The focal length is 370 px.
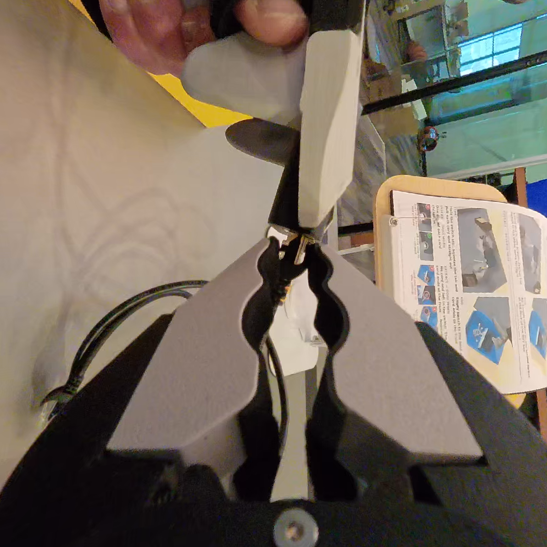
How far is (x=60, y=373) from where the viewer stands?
0.901 feet

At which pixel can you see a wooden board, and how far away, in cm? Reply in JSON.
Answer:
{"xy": [384, 229], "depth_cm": 48.3}

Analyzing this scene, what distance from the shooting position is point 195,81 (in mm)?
123

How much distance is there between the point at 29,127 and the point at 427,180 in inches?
18.63

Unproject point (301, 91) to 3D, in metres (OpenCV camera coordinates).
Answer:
(0.009, -0.056, 0.115)

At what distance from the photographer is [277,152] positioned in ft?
0.588

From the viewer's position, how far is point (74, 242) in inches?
11.55

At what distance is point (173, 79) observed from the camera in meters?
0.369

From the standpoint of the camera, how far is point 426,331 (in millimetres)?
88

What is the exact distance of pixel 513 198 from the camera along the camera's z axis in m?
1.609

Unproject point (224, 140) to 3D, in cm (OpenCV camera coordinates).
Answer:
(-6.0, -16.8, 47.5)

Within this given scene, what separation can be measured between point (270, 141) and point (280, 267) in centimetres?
6.9

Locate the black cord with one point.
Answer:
(294, 270)

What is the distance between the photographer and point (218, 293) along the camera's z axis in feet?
0.337

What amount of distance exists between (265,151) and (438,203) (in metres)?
0.419
